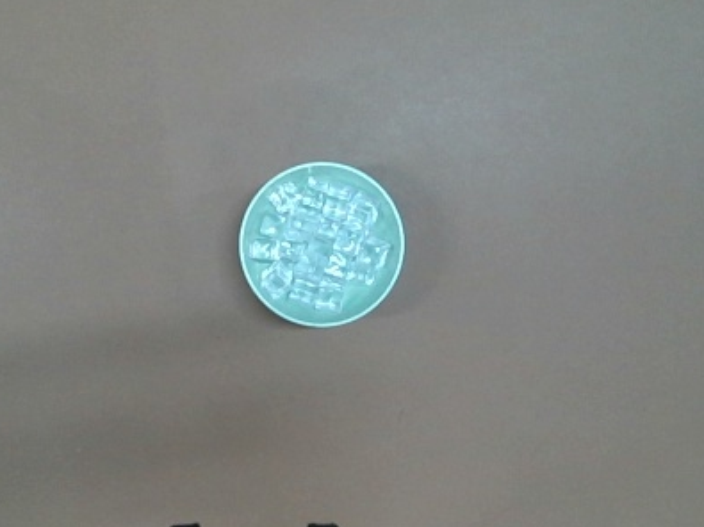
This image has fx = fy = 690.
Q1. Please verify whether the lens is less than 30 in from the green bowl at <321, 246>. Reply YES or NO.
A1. YES.

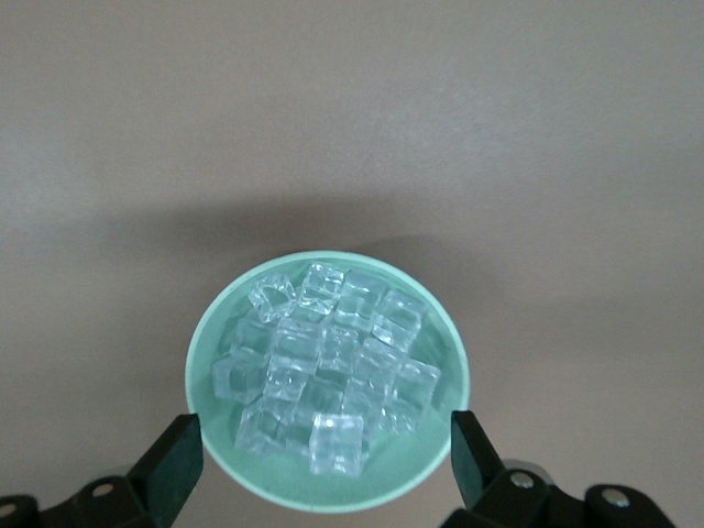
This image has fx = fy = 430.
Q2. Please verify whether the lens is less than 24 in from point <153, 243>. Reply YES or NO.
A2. YES.

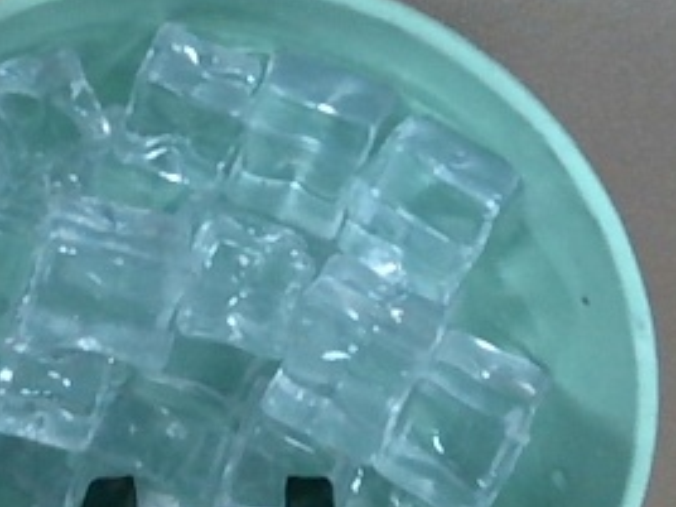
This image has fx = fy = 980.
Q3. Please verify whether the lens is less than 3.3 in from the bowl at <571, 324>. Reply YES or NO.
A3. NO.

